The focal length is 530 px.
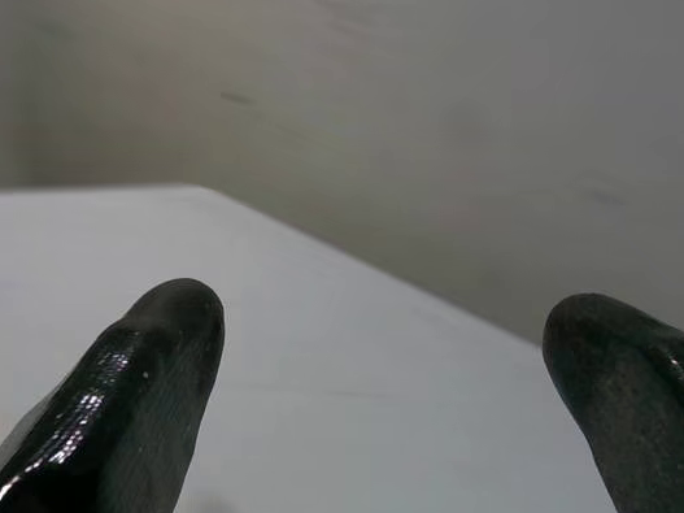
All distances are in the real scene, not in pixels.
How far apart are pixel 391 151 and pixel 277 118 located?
0.18 metres

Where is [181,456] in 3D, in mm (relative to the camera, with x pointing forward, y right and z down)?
(79, -25, 31)

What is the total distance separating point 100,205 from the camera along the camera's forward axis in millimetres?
732

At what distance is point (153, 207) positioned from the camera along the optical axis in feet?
2.37

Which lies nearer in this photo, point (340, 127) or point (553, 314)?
point (553, 314)

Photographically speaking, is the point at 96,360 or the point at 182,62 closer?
the point at 96,360

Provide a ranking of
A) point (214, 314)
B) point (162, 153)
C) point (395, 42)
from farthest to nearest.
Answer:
point (162, 153) > point (395, 42) > point (214, 314)

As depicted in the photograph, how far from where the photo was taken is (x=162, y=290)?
91mm

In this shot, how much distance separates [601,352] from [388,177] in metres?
0.69

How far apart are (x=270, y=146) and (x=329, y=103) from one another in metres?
0.12

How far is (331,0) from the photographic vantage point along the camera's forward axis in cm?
75.1

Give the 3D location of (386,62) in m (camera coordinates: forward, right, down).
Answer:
(0.745, 0.063, -0.276)

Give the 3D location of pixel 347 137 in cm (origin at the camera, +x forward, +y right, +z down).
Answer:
(76.3, 0.7, -17.5)

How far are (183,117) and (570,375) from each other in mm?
922

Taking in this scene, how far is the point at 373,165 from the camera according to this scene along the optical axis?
76.1 centimetres

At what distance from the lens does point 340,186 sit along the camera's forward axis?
77.4 centimetres

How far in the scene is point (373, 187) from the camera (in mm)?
764

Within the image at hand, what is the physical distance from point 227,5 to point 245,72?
0.11 metres

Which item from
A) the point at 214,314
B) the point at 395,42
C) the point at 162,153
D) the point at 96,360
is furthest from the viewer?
the point at 162,153

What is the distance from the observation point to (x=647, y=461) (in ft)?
0.23

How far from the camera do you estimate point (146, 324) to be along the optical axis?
0.07 metres

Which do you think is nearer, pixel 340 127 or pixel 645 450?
pixel 645 450

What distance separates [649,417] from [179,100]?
94.8cm
